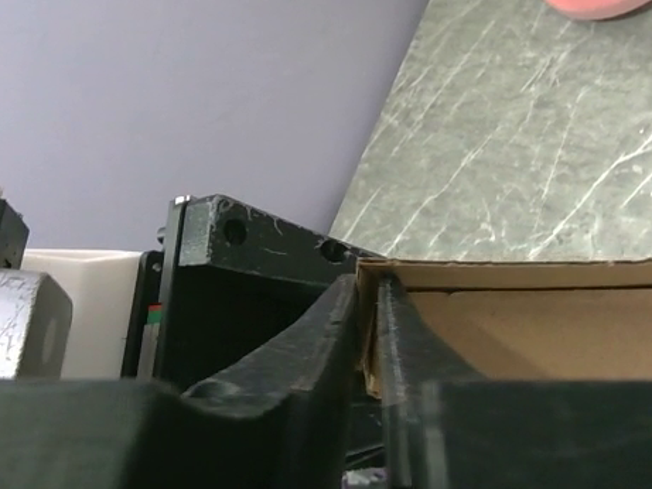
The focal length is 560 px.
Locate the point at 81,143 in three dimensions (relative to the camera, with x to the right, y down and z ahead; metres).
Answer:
(-0.251, -0.105, 0.598)

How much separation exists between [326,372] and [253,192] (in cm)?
62.1

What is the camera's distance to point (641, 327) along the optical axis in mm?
130

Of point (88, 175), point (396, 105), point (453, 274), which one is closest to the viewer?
point (453, 274)

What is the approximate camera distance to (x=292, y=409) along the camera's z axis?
6.8 centimetres

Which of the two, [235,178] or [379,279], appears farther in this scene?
[235,178]

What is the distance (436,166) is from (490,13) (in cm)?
16.9

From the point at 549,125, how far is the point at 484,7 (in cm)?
18.4

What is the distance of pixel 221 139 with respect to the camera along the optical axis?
65.7 cm

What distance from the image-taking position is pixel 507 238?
473 mm

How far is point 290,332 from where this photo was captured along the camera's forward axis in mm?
104

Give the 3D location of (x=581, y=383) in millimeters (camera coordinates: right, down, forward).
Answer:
(16, 9, 33)

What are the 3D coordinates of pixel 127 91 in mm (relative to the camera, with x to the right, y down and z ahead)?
(-205, -161, 597)

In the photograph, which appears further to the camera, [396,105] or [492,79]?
[396,105]

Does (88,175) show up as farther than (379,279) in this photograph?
Yes

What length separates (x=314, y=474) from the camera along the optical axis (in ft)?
0.281

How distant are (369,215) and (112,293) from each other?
1.666 feet

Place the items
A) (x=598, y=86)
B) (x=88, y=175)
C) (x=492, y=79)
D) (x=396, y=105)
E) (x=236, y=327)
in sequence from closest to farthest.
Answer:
(x=236, y=327) → (x=598, y=86) → (x=492, y=79) → (x=88, y=175) → (x=396, y=105)

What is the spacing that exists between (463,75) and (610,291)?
1.583ft

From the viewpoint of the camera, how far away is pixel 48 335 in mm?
121

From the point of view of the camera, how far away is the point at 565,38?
46.3 cm

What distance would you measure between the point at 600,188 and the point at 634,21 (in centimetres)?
13.8

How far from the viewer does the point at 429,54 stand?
2.062ft
